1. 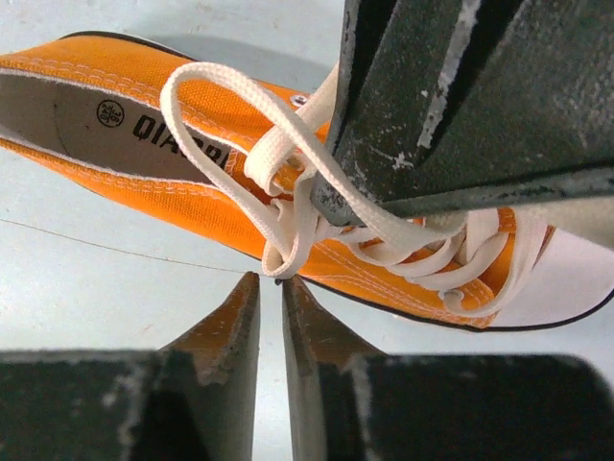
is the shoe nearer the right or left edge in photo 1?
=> left
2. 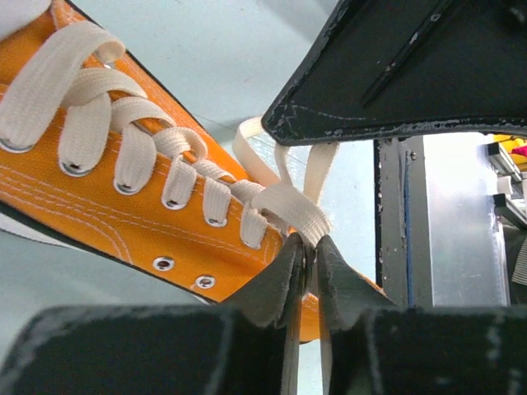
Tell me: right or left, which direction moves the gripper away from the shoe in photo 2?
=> right
